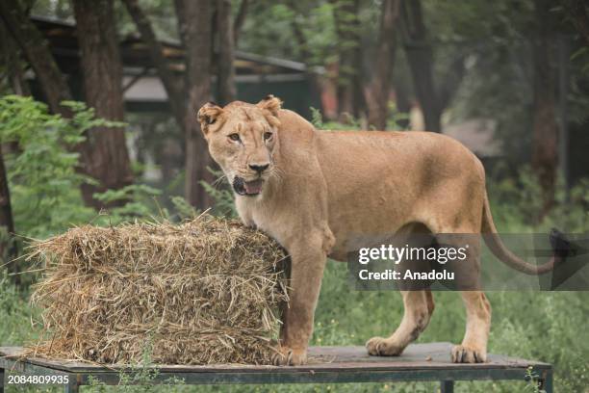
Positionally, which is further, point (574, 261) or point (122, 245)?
point (574, 261)

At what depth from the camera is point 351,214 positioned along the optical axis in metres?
10.9

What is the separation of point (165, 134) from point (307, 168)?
98.7ft

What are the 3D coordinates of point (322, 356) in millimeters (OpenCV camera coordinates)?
(161, 908, 10878)

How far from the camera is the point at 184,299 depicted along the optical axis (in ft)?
32.5

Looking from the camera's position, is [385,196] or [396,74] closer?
[385,196]

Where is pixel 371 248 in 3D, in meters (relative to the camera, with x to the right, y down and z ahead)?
(0.45, 0.30, 11.23)

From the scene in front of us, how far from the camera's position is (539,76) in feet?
92.2

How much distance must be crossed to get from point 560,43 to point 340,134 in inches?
668

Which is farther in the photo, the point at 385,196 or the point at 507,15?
the point at 507,15

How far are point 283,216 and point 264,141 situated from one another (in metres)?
0.54

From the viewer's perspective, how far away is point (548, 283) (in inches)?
483

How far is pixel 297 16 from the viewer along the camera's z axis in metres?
34.3

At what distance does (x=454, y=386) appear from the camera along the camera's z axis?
1386 cm

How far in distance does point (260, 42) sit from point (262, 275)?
28958mm

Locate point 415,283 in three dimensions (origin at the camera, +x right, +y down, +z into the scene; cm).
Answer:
(73, 53, 1162)

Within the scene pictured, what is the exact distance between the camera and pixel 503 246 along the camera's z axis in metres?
11.7

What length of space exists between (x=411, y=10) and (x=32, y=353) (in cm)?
2077

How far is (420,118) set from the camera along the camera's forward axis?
78.3m

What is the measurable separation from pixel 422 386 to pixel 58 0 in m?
9.24

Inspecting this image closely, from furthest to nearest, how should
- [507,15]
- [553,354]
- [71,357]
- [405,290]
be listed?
[507,15], [553,354], [405,290], [71,357]

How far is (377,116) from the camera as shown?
903 inches

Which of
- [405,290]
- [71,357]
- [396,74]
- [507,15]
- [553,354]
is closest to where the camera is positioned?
[71,357]
